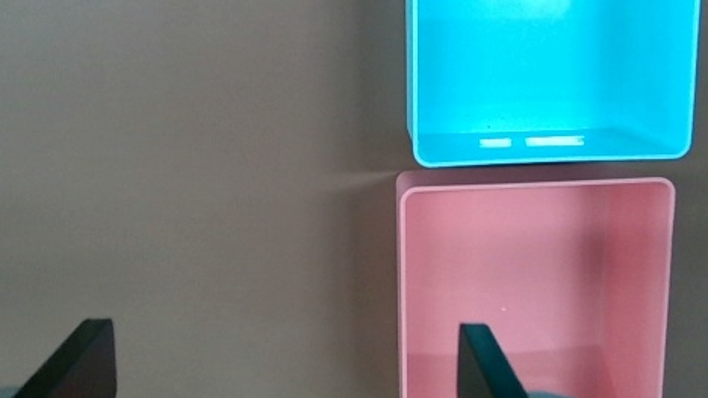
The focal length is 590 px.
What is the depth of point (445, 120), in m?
0.594
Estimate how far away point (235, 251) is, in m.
0.608
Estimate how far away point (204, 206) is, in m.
0.600
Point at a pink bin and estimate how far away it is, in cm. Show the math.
Pixel: (557, 264)
Edge pixels: (400, 327), (664, 327)
Apparent size = 664 - 400 = 264 px
True size ≈ 25.3 cm
Depth = focal length · true size / apparent size = 590 · 25.3 / 264 = 56.5 cm
